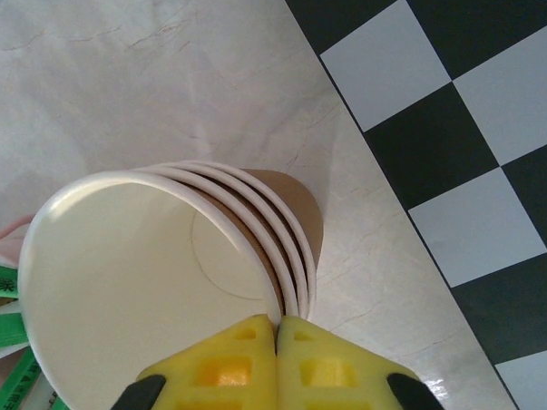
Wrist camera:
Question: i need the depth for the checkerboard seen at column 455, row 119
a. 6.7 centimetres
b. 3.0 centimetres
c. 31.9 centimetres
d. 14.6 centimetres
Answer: d

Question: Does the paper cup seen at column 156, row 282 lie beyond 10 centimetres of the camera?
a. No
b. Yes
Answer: b

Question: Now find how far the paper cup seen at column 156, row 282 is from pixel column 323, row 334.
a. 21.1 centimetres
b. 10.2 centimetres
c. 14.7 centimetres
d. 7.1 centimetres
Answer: b

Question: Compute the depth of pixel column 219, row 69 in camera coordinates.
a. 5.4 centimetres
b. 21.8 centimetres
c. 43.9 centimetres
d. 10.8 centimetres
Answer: b

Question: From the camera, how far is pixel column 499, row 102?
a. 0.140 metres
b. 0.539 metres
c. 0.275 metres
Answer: a

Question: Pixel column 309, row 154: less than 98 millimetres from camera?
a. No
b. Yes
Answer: a

